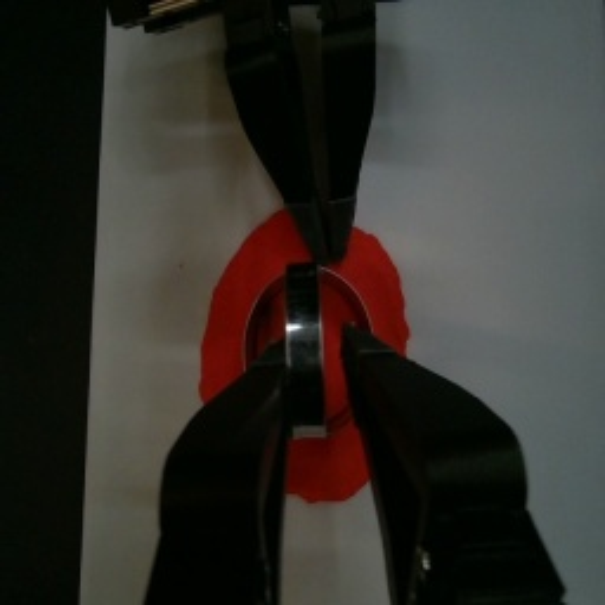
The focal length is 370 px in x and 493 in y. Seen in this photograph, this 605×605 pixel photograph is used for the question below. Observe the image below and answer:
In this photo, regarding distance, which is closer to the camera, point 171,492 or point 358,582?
point 171,492

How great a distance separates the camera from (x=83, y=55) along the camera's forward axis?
0.781ft

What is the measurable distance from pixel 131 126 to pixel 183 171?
41 millimetres

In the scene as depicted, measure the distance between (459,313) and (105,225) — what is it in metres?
0.211

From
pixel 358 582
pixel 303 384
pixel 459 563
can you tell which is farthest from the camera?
pixel 358 582

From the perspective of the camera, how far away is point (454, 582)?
0.063 meters

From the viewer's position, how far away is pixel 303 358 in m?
0.114

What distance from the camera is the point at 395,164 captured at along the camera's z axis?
0.216 metres

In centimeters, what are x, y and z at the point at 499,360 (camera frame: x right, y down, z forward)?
(10.6, 2.4, 20.1)

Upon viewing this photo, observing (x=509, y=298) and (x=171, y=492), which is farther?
(x=509, y=298)

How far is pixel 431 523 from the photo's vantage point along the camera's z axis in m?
0.072

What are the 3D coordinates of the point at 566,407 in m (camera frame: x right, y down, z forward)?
(0.140, 0.043, 0.197)

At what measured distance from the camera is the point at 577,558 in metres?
0.189

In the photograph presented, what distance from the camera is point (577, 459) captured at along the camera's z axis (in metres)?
0.194

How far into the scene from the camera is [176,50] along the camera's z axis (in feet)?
0.768

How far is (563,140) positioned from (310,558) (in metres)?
0.228

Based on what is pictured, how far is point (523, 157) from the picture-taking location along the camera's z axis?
0.214m

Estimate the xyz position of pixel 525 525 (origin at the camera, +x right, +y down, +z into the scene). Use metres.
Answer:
(0.042, 0.032, 0.070)

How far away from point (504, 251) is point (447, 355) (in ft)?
0.182

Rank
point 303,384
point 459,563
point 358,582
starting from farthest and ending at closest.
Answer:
point 358,582 → point 303,384 → point 459,563

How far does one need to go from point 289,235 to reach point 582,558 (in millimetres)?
199

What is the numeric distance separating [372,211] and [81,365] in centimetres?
18.3
